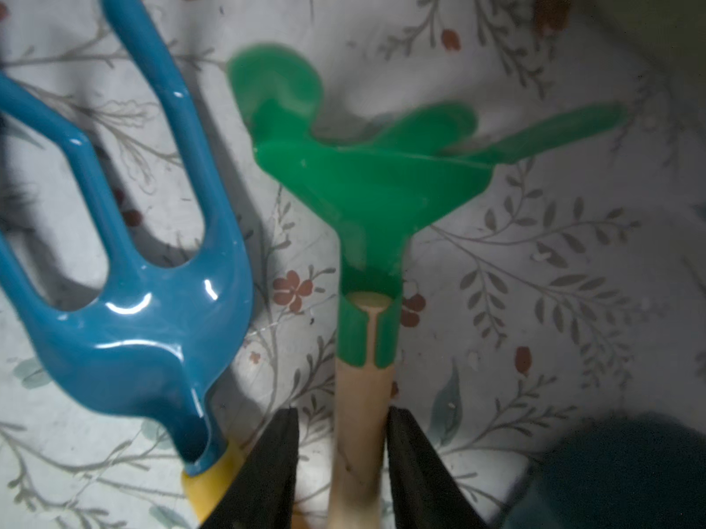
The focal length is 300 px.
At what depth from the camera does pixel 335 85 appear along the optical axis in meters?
0.09

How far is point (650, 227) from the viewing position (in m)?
0.10

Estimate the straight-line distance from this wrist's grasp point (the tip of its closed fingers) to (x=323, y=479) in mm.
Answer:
31

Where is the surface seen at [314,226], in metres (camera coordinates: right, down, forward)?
(-0.013, -0.011, 0.095)

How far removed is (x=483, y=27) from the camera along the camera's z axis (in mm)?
89

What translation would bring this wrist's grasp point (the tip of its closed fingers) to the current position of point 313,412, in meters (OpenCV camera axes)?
(-0.011, 0.000, 0.010)

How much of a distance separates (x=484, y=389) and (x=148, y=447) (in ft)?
0.40

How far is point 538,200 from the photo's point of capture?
99mm

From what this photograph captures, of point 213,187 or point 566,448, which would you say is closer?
point 213,187

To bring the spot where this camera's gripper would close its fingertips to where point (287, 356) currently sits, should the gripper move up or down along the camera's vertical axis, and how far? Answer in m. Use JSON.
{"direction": "up", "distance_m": 0.020}

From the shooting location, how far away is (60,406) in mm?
98

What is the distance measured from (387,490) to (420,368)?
0.151ft

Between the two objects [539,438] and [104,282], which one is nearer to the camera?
[104,282]

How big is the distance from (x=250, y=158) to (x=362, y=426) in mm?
82

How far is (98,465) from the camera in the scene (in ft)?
0.34

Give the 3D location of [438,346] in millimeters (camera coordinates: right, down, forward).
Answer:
(30, 27, 106)

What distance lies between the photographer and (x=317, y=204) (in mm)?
89

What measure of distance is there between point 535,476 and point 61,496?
0.17 meters

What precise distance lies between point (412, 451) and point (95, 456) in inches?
4.39

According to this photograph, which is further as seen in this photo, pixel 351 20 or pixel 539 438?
pixel 539 438

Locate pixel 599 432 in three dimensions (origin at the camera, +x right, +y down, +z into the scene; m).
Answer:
(0.091, 0.058, 0.115)

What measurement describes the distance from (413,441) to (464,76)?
99 millimetres

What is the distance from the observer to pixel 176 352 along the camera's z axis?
92 millimetres

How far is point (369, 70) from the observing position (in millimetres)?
88

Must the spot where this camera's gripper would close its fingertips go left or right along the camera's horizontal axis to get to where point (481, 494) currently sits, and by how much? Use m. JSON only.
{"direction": "right", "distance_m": 0.052}
